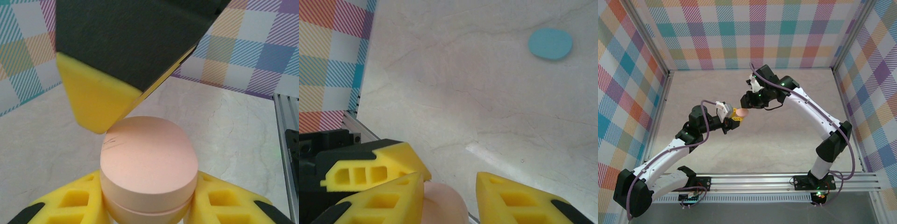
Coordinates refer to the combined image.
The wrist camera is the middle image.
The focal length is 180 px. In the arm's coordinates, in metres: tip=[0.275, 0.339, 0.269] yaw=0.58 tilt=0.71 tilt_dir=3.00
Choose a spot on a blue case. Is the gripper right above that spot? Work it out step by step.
Blue case: at (550, 44)
Spot straight below the gripper: (532, 131)
Offset right in the picture: about 0.029 m
Offset up in the picture: about 0.132 m
Picture right, in the arm's axes = (cos(yaw), sin(yaw)) = (cos(0.58), sin(0.58)) = (0.836, 0.548)
Picture up, in the arm's axes = (-sin(yaw), cos(yaw)) = (-0.548, 0.836)
Move = offset right * picture right + offset up * picture up = 0.029 * (0.836, 0.548) + 0.132 * (-0.548, 0.836) = (-0.048, 0.126) m
New position = tip + move = (0.275, 0.339) + (-0.048, 0.126) = (0.227, 0.465) m
Length of the move = sqrt((-0.048)^2 + 0.126^2) = 0.135 m
Lined up (within 0.02 m)? 0.135 >= 0.02, so no
